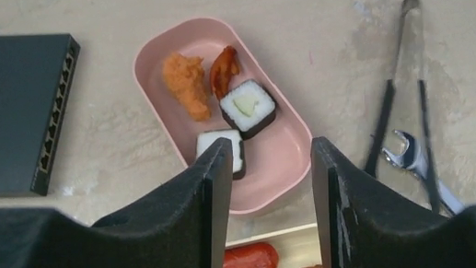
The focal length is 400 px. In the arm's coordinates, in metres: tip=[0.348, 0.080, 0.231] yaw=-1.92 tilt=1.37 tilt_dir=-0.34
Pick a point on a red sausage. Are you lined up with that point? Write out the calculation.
Red sausage: at (249, 260)
Where the gripper would land if lowered vertically: (289, 251)
Offset right in the image ≈ -0.029 m
Offset up in the image ≈ -0.010 m
Image right, in the arm's axes = (cos(yaw), sin(yaw)) = (cos(-1.92), sin(-1.92)) = (-0.342, -0.940)
Image up, in the arm's axes = (-sin(yaw), cos(yaw)) = (0.940, -0.342)
Move = offset right × image right + offset up × image up = -0.029 × (-0.342, -0.940) + (-0.010) × (0.940, -0.342) = (0.001, 0.031) m
Goal = tip + move = (0.348, 0.080) + (0.001, 0.031) = (0.349, 0.111) m
Length of the move = √(0.001² + 0.031²) = 0.031 m
Lined up (within 0.02 m)? 0.031 ≥ 0.02, so no
